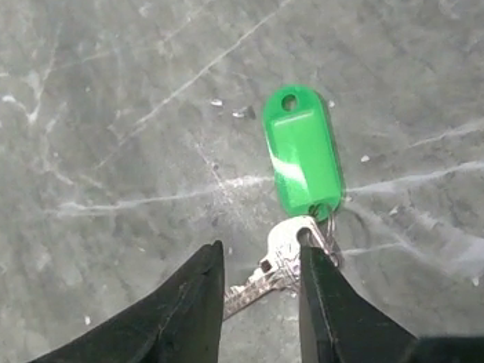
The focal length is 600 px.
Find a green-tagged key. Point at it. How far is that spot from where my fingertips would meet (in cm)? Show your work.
Where the fingertips would meet: pixel (262, 259), depth: about 14.9 cm
Green-tagged key: pixel (309, 182), depth: about 19.9 cm
Forward = object depth - fingertip depth = 19.9 - 14.9 = 5.0 cm
Right of the fingertips: about 1.4 cm
Down from the fingertips: about -1.9 cm
Distance = sqrt(forward^2 + right^2 + down^2) = sqrt(5.0^2 + 1.4^2 + (-1.9)^2) = 5.5 cm
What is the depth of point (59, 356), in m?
0.082
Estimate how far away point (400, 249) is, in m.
0.190
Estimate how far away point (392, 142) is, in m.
0.196
